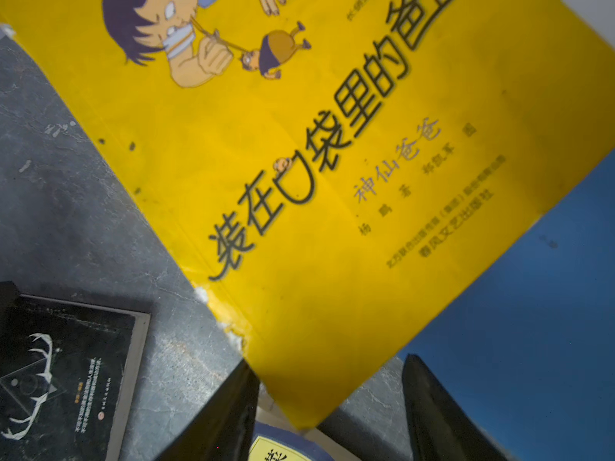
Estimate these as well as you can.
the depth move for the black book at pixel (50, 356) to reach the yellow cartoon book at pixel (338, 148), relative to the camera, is closer
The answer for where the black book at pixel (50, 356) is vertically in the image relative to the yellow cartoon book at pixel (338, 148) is down.
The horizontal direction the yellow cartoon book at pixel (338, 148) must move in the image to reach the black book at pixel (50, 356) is left.
